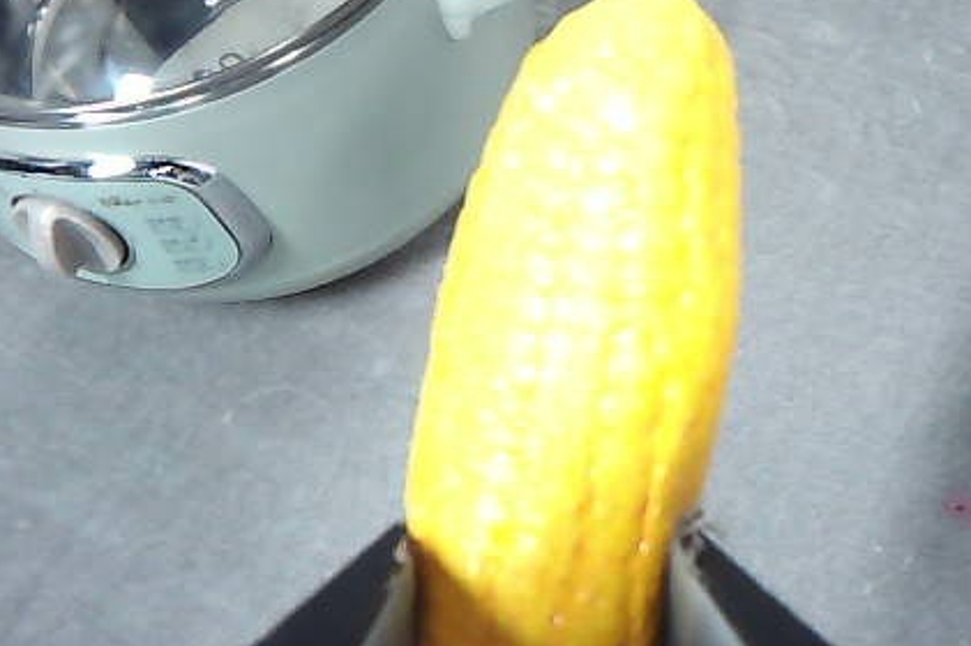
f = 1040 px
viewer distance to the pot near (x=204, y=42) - 48.7 cm.
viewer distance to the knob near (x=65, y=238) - 36.3 cm.
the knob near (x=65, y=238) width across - 3.9 cm.
